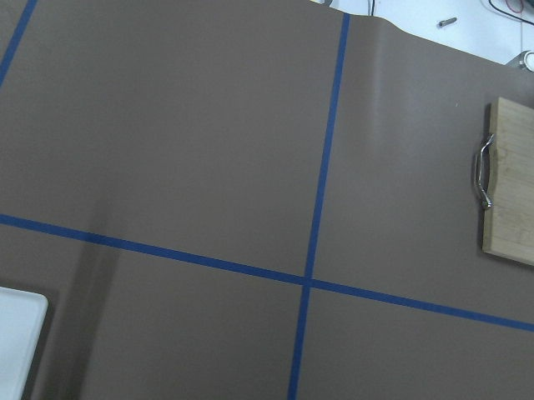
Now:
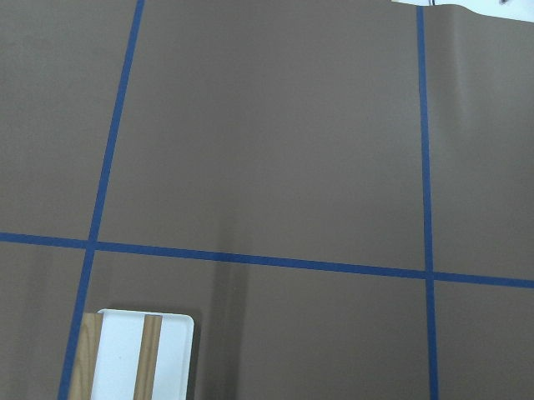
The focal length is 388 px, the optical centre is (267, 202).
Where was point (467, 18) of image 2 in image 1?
[392, 34]
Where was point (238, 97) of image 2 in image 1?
[141, 75]
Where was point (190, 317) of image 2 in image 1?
[45, 298]
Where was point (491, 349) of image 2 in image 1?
[356, 362]
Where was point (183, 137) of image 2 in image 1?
[72, 108]
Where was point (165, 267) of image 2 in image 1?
[27, 241]
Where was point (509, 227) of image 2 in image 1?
[395, 244]
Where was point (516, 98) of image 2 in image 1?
[425, 119]
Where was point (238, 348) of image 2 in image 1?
[92, 335]
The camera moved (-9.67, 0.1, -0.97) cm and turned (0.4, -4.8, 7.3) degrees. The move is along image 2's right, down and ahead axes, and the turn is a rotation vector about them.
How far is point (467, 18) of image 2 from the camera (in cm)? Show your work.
Same point in image 1: (392, 34)
Lens distortion: small
Without the rotation = (392, 34) rotated by (-0.4, 4.8, -7.3) degrees = (405, 15)
Disparity in x = 405 - 467 = -62 px
Pixels from centre = 405 - 267 = 138 px
Depth = (focal length · move right - pixels from centre · move ahead) / disparity = (388 · (-9.67) - 138 · (-0.97)) / (-62) = (-3751.96 - (-133.86)) / (-62) = -3618.1 / (-62) = 58.4 cm
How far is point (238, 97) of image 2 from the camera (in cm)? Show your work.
Same point in image 1: (141, 75)
Lens distortion: small
Without the rotation = (141, 75) rotated by (-0.4, 4.8, -7.3) degrees = (162, 96)
Disparity in x = 162 - 238 = -76 px
Pixels from centre = 162 - 267 = -105 px
Depth = (focal length · move right - pixels from centre · move ahead) / disparity = (388 · (-9.67) - (-105) · (-0.97)) / (-76) = (-3751.96 - 101.85) / (-76) = -3853.81 / (-76) = 50.7 cm
